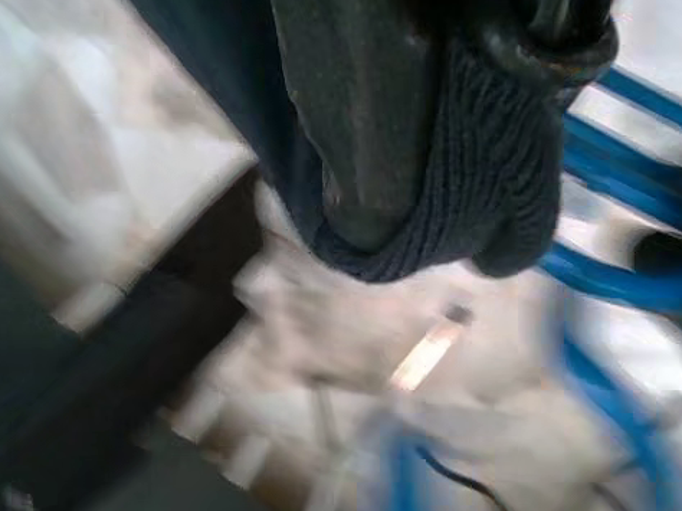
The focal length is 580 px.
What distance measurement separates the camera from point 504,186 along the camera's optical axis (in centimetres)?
6.3

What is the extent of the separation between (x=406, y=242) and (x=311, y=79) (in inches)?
0.86

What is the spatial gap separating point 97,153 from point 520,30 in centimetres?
102.5

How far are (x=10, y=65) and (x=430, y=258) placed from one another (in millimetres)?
1148

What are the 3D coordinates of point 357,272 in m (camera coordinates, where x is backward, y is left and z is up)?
(-0.087, -0.003, -0.003)

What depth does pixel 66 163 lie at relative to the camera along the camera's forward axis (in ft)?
3.170

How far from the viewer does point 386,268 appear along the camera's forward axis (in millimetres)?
77

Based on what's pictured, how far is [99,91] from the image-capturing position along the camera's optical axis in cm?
103.7

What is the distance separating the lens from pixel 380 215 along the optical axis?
6.9cm

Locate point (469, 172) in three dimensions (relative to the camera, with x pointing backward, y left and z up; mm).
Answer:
(-62, -14, 9)

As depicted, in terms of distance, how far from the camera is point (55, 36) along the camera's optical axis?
1.074 m

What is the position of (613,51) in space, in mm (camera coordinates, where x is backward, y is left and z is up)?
(-65, -31, 23)

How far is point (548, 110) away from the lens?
59 millimetres

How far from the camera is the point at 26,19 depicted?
1078 mm

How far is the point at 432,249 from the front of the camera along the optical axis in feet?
0.230

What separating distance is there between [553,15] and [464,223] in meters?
0.023
